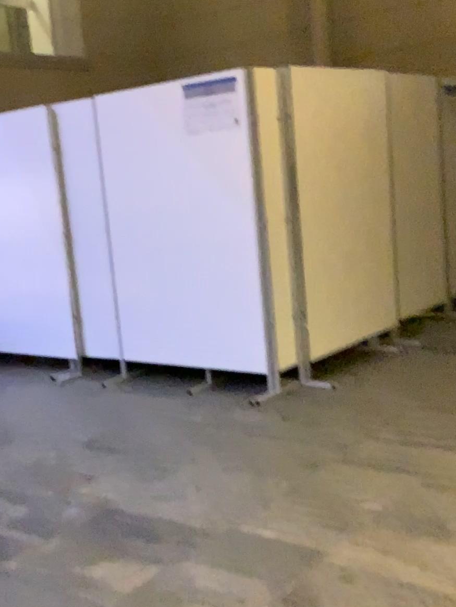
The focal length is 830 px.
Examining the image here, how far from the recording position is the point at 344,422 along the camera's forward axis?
4.57 metres

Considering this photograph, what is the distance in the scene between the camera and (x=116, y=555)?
3.14 metres

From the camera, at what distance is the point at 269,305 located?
495 centimetres

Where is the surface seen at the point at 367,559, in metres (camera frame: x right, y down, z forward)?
(0.49, 0.89, 2.95)

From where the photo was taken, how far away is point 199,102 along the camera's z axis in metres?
4.97

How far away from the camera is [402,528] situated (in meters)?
3.20

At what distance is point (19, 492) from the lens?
387 cm

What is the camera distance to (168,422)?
4.80 m

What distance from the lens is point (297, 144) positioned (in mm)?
4954

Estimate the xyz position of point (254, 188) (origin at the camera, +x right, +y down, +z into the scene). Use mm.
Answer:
(150, -670, 4840)

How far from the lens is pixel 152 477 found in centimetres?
395

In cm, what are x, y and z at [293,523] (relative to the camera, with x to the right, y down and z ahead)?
(25, 87, 330)
